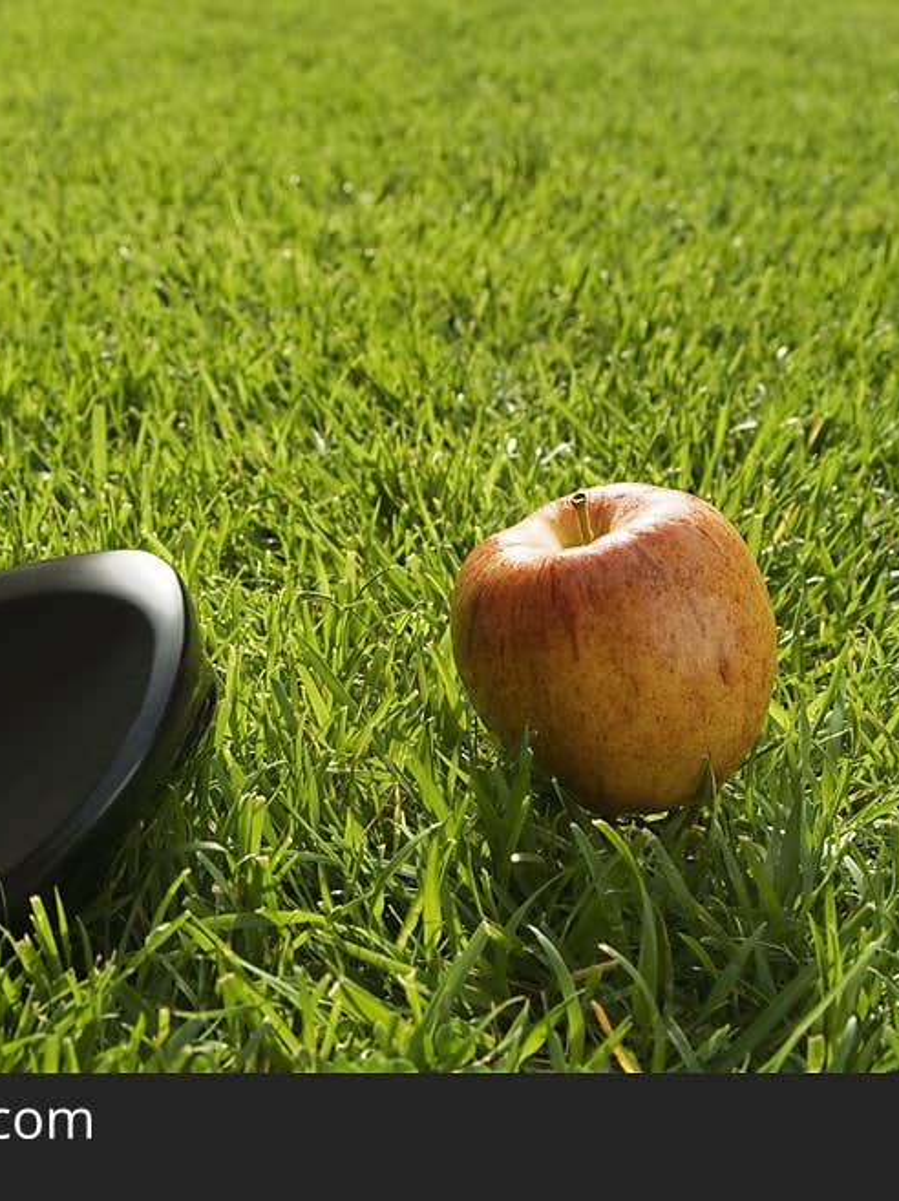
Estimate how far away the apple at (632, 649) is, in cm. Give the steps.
Edge pixels: (614, 484), (614, 814)
True size: about 6.9 cm
Apparent size = 814 - 484 = 330 px
Focal length: about 3300 px
Distance = focal length * true size / apparent size = 3300 * 6.9 / 330 = 69.0 cm
